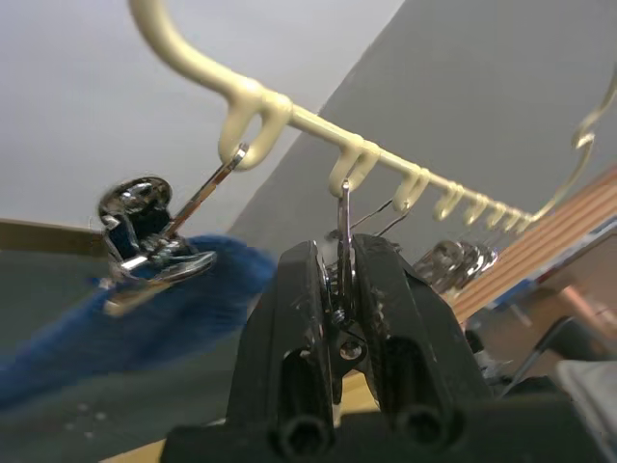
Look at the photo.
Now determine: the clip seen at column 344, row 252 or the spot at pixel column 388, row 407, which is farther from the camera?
the clip seen at column 344, row 252

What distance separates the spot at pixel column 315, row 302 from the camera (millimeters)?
approximately 74 millimeters

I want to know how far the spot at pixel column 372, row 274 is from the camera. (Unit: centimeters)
approximately 7.9 centimeters

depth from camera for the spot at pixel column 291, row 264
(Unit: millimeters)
approximately 88 millimeters

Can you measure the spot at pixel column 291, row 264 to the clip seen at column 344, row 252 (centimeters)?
approximately 1.4 centimeters

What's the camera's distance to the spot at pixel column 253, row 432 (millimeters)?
approximately 52 millimeters

